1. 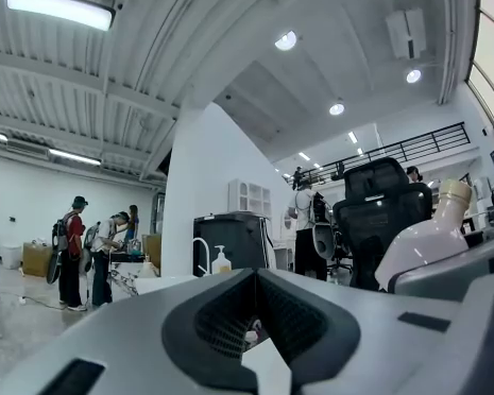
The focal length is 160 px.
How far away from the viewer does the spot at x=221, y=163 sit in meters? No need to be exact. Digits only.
3.1
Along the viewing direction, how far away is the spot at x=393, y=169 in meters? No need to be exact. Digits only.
0.6
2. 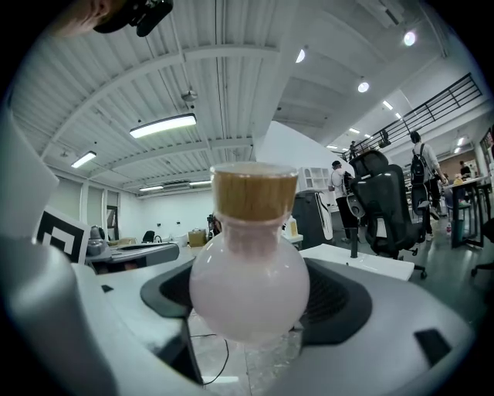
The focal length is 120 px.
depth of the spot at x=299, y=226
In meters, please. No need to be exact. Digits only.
1.6
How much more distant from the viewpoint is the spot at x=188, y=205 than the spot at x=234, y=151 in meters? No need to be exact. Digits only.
1.7
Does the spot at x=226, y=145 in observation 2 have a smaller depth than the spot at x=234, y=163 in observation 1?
yes
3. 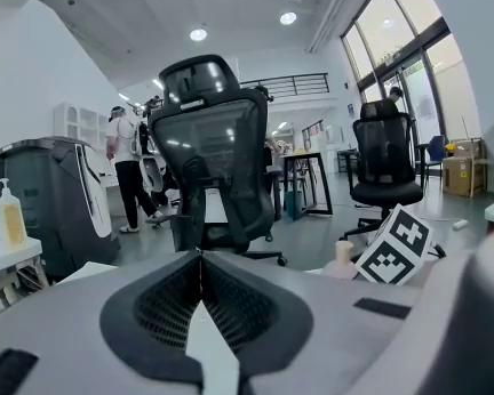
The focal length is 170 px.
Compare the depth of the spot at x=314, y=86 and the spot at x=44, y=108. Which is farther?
spot at x=314, y=86
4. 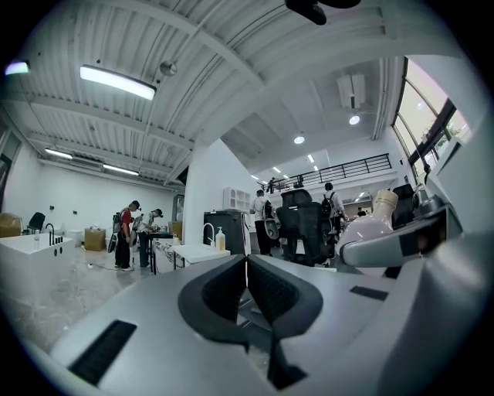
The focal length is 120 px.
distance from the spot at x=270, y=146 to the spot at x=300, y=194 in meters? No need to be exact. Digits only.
7.1
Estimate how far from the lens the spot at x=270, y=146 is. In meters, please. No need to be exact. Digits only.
7.3
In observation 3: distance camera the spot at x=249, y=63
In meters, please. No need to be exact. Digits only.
5.5
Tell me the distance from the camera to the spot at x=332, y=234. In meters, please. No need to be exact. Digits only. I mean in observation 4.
1.1
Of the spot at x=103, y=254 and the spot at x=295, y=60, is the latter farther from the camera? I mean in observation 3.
yes
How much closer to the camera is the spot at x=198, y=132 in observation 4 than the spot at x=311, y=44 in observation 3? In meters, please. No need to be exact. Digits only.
2.8
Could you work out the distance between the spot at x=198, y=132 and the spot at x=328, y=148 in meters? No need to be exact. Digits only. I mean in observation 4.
7.1
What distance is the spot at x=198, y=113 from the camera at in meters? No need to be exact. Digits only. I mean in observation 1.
1.8
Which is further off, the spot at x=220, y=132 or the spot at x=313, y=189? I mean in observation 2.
spot at x=313, y=189
